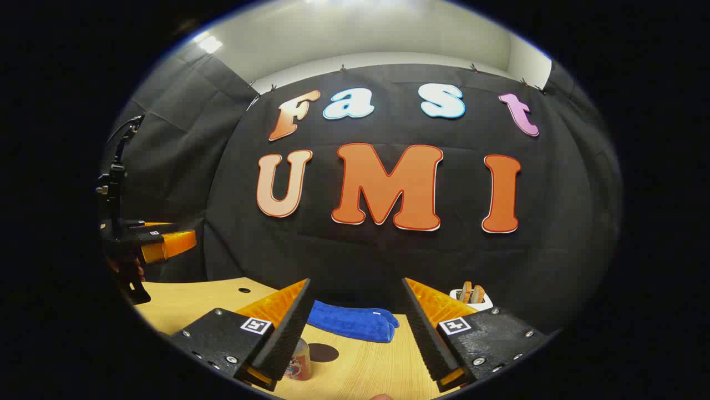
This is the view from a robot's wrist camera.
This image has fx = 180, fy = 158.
Could you estimate how far the blue cloth at pixel 352,323 is from the camera?

~39.4cm

How far away does the spot at pixel 339,310 sit from the point where this was shot?

~46.1cm

Does the spot at pixel 380,281 or the spot at pixel 320,95 sit farther from the camera?

the spot at pixel 320,95

